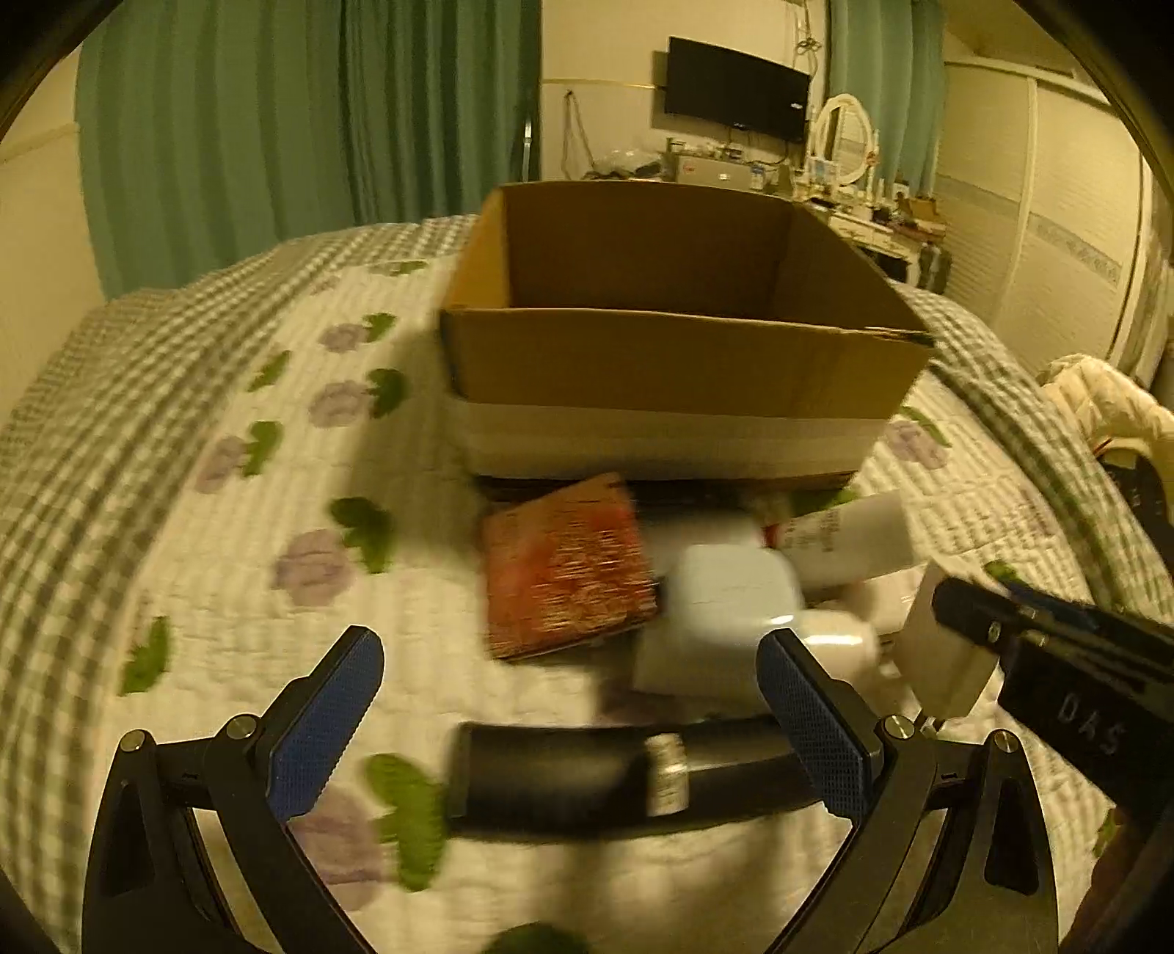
Query: Please tell me the depth of the white tube at x=851, y=543 as seen from the camera. In cm, please.
Result: 16.0 centimeters
Query: Tell me if the red-brown packet at x=565, y=565 would slide into a 4 centimeters opening without touching the sides. True or false?
Result: False
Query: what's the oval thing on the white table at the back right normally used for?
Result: It's a mirror, used for looking at yourself while grooming or doing makeup.
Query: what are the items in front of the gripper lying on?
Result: They're on a quilted cover with a floral pattern and checked edges.
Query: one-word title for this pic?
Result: Bedroom
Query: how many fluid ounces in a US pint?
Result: 16 fluid ounces
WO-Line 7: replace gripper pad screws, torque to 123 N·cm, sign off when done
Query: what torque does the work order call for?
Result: 123 N·cm
